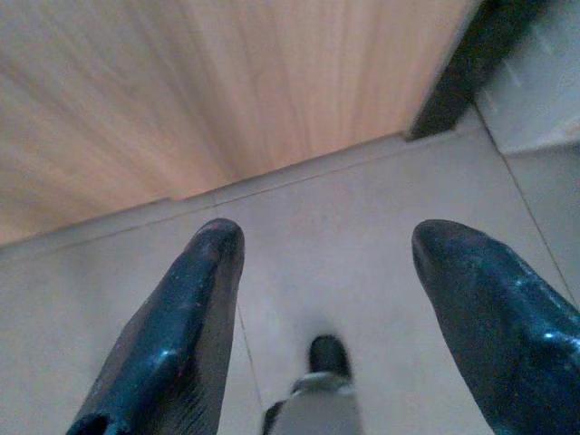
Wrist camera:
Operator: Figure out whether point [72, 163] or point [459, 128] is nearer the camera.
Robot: point [72, 163]
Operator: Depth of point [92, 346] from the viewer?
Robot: around 0.681 metres
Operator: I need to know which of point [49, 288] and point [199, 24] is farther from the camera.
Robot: point [49, 288]
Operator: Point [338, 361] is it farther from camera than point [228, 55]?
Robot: yes
